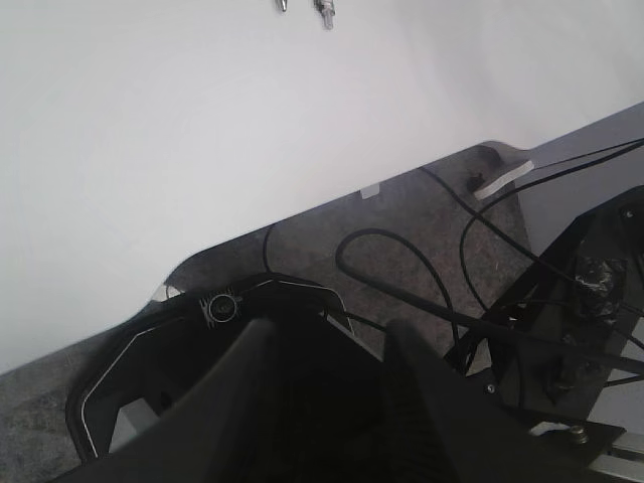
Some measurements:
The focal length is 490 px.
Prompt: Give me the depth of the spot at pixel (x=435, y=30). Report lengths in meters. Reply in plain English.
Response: The depth of the spot at pixel (x=435, y=30) is 0.471 m.

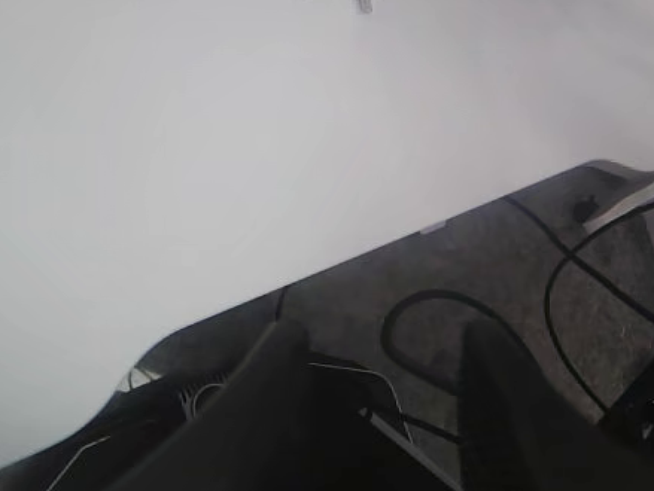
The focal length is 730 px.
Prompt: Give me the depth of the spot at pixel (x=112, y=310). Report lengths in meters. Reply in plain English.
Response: The depth of the spot at pixel (x=112, y=310) is 0.340 m.

